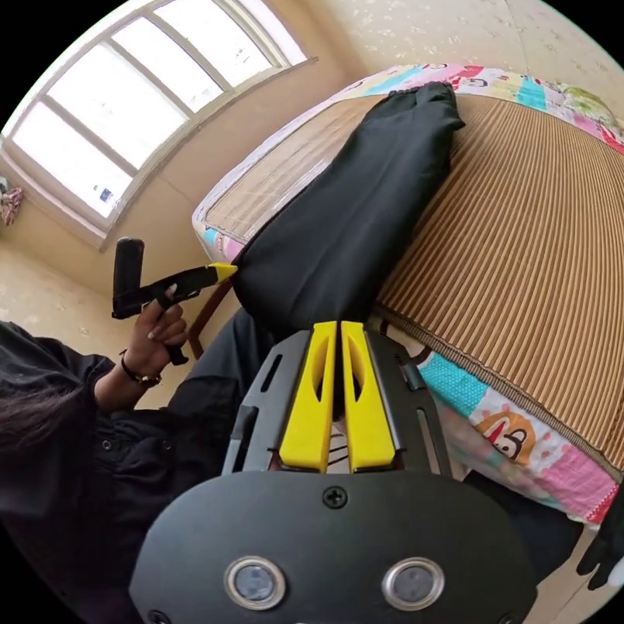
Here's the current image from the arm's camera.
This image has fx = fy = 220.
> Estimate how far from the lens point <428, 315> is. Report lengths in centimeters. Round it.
19 centimeters
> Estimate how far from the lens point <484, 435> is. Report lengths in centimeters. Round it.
13 centimeters
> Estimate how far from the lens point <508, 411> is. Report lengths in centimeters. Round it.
13 centimeters
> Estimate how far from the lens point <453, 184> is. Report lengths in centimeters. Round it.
24 centimeters
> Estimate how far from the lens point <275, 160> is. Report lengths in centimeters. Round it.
57 centimeters
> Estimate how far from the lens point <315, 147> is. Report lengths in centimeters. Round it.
49 centimeters
